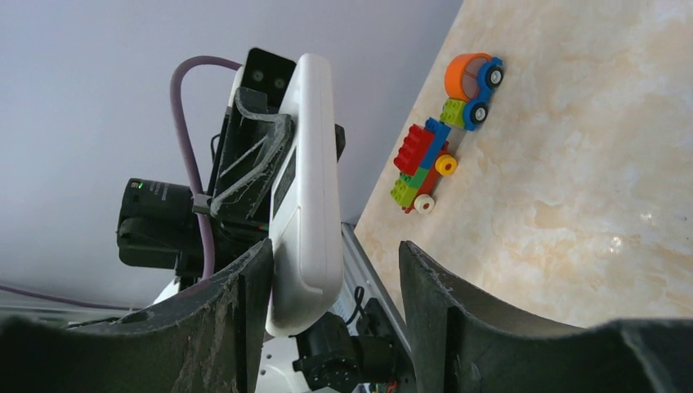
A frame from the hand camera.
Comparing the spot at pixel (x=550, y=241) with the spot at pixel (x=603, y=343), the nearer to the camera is the spot at pixel (x=603, y=343).
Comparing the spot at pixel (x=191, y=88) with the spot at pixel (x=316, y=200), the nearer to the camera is the spot at pixel (x=316, y=200).
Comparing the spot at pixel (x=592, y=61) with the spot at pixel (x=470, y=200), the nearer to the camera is the spot at pixel (x=592, y=61).
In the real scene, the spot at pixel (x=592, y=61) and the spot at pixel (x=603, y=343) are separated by 0.409 m, point to point.
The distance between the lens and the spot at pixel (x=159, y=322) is 0.067 m.
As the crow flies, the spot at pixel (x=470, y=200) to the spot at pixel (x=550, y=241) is 0.122 m.
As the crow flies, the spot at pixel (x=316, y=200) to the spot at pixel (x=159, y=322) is 0.069 m.
